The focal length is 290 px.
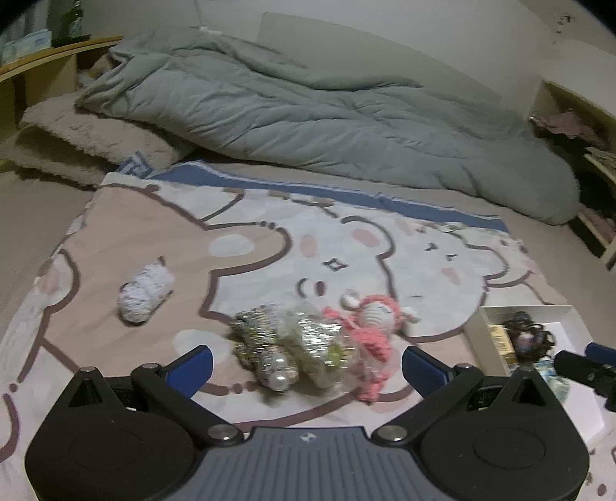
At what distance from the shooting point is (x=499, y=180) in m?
0.742

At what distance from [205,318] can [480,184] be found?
85.5 cm

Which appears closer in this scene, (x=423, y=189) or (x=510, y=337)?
(x=510, y=337)

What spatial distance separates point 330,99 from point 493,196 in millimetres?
601

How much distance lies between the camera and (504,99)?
96.6 centimetres

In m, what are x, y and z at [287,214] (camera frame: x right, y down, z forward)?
(-0.032, -0.108, 0.462)

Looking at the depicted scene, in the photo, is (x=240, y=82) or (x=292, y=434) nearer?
(x=292, y=434)

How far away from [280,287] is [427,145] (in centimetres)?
62.7

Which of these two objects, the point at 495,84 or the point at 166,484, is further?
the point at 495,84

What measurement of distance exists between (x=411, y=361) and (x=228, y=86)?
0.703 m

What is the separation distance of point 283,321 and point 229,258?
0.164m

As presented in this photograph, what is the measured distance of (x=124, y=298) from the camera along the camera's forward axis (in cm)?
27.1

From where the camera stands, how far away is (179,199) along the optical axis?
1.416 feet

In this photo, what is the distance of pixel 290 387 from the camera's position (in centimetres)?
27.9

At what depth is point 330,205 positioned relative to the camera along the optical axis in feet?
1.644

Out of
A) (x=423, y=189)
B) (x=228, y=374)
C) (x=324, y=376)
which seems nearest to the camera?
(x=324, y=376)

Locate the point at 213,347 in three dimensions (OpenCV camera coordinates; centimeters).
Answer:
(-10.0, 7.1, 29.3)

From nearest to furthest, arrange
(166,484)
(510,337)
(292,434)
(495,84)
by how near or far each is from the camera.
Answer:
1. (166,484)
2. (292,434)
3. (510,337)
4. (495,84)

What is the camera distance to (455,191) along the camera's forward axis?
75.5 cm

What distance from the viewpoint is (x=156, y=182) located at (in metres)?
0.422

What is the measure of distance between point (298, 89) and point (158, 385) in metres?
0.858

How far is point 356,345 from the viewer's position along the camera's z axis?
251mm

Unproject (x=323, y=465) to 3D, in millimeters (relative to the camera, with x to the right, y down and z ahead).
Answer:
(3, 38, 51)
